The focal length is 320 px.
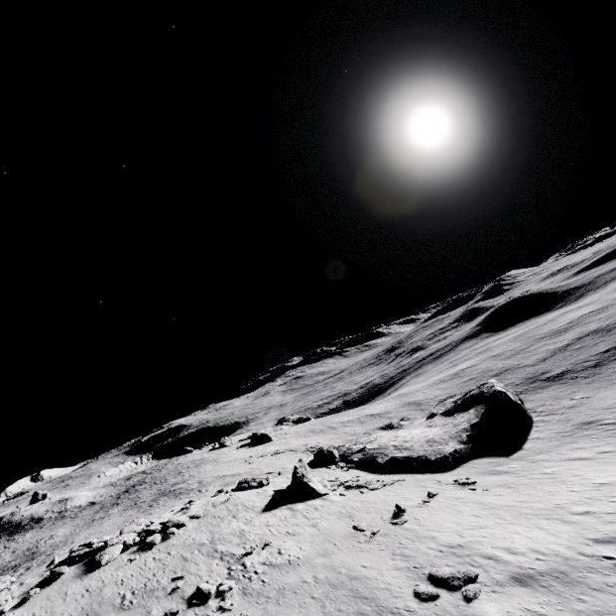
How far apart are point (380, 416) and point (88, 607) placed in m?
59.5

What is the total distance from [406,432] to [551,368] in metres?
32.8

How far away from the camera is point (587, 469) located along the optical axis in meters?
22.5

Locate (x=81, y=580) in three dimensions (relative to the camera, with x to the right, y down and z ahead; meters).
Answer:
(-12.89, 15.65, 18.17)

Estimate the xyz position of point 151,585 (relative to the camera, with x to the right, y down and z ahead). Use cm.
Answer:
(-848, 1513, 1721)

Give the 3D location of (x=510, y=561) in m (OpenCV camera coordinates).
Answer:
(9.39, 11.83, 14.52)

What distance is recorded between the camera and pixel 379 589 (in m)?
14.3

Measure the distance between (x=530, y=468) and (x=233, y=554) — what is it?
23.9 metres

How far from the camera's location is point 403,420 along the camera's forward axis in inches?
2124

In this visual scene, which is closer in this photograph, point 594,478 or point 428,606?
point 428,606

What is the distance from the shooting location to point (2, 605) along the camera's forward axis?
16499mm

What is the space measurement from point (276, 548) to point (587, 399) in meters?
41.9

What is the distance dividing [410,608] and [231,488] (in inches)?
1049

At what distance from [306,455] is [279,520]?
2763 centimetres

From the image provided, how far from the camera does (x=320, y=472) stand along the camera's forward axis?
1439 inches

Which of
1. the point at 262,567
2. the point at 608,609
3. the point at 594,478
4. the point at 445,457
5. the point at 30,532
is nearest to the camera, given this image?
the point at 608,609

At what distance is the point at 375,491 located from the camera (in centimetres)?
2716

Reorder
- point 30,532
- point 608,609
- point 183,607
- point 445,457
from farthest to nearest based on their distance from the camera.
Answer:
point 30,532 > point 445,457 > point 183,607 > point 608,609

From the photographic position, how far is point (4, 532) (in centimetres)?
6366

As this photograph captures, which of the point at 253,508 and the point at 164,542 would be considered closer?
the point at 164,542

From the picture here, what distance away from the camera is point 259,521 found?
23165mm

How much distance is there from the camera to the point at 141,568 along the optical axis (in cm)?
1874

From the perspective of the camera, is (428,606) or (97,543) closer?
(428,606)
